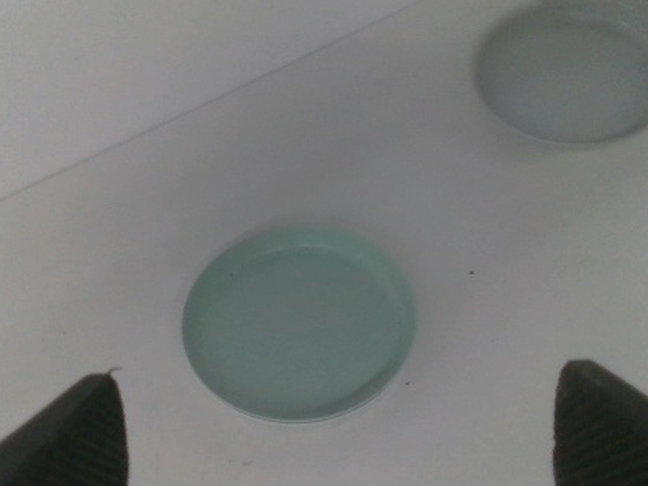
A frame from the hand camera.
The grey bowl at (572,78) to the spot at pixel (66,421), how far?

745 mm

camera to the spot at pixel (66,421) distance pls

97 mm

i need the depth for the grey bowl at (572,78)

750 mm

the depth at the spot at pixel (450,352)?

553 mm

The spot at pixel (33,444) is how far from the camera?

91 mm

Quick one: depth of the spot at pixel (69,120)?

666 mm

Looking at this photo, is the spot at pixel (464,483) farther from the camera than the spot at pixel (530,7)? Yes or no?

no

